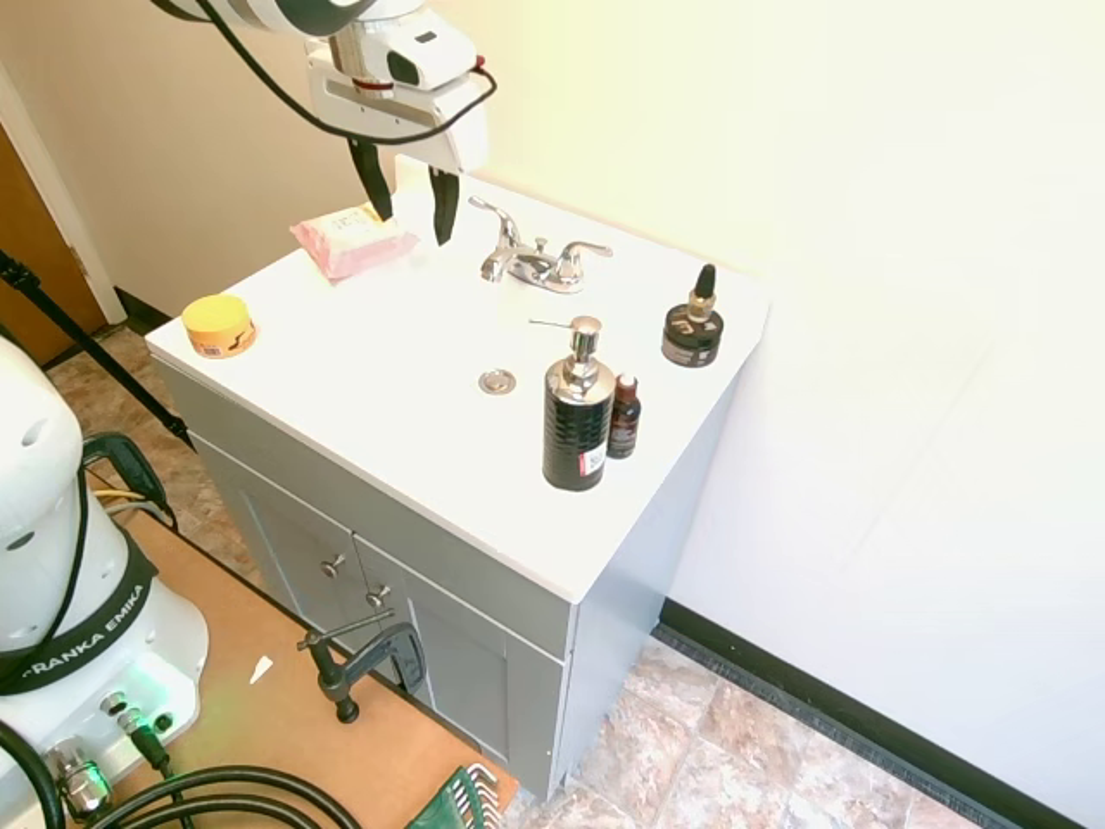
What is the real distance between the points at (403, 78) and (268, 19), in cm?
11.3
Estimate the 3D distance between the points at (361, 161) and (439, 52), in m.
0.187
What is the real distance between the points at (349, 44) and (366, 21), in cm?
2.6
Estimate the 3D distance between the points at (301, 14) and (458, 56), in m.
0.138
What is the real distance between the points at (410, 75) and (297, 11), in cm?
11.1
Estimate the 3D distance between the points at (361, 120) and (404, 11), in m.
0.125
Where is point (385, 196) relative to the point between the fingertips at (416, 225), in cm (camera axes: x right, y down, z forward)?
-3.4, -3.2, -0.1
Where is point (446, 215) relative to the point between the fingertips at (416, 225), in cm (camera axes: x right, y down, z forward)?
3.9, 0.3, -4.8
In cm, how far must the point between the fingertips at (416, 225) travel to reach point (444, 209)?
6.8
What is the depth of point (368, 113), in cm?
64.3
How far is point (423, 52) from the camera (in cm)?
55.3
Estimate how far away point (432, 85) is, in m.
0.568
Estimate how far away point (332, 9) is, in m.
0.476
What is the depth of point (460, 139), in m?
0.594
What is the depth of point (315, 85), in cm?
66.4
